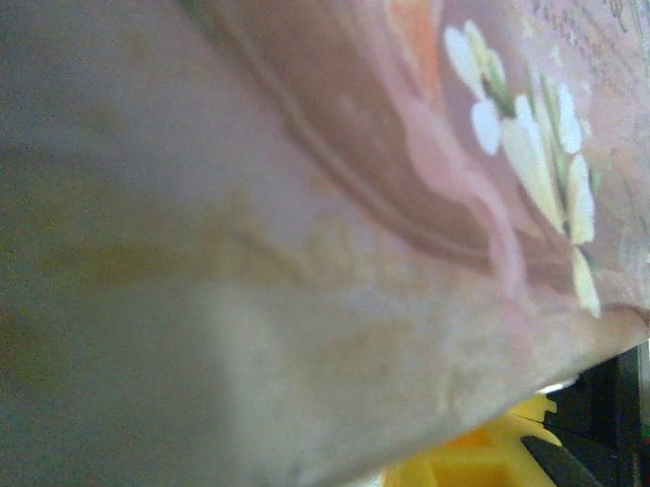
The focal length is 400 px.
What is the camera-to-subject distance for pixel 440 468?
58 millimetres

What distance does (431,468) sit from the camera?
5.8 cm
